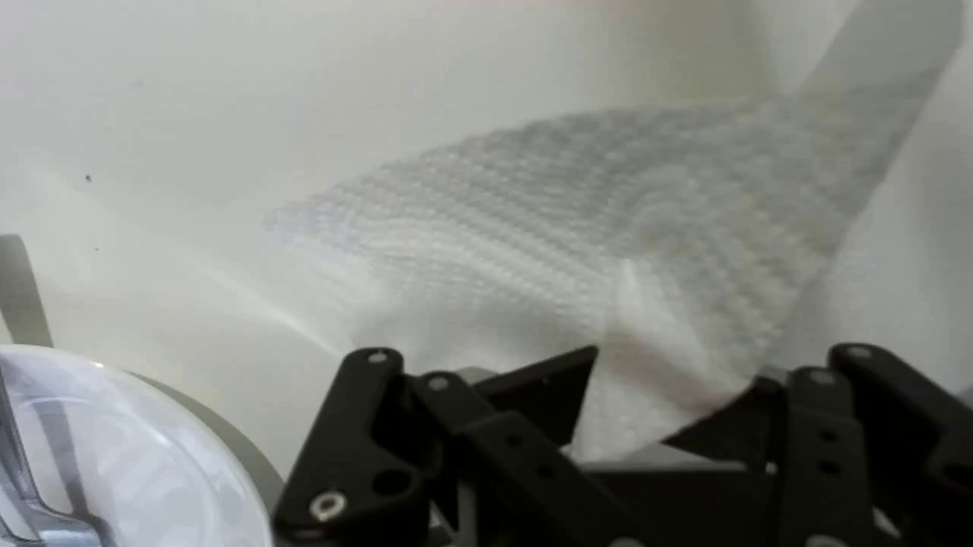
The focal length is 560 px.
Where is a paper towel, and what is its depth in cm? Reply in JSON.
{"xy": [624, 205], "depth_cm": 17.5}
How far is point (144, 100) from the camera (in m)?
0.185
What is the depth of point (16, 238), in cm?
20.6
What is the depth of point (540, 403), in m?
0.134
